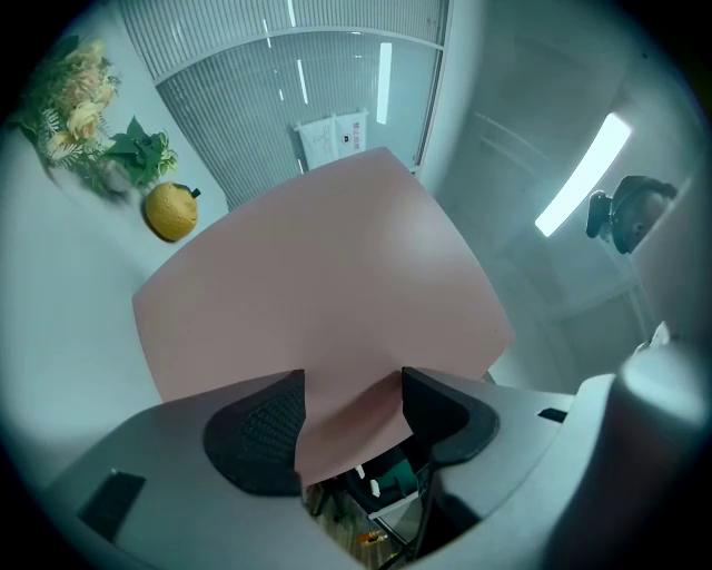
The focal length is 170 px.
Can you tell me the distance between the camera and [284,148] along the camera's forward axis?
803 millimetres

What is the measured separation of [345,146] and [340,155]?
7.1 centimetres

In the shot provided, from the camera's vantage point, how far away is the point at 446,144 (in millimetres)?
1334

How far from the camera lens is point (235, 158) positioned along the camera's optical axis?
69.0 cm

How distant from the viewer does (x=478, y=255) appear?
2.39 m

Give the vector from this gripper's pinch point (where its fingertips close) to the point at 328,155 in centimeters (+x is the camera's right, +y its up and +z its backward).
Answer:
(-17.5, 96.5, -86.3)

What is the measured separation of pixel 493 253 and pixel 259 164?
10.026 feet

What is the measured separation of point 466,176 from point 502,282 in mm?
1689

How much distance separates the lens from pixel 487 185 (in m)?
1.60

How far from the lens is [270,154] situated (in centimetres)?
78.9

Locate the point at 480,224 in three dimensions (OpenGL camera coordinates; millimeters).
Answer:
(1890, 948, -2069)

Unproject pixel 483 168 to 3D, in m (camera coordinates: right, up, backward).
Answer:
(1.597, 1.465, -1.494)

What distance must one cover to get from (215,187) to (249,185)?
43.1 centimetres

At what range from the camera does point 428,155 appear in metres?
1.38

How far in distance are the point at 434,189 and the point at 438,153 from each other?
55.6 cm

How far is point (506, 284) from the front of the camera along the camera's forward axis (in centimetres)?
212.2

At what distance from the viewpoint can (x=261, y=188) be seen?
0.94 m

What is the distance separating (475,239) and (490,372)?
196.8 cm

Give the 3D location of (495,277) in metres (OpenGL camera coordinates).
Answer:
(2.287, 0.162, -2.224)
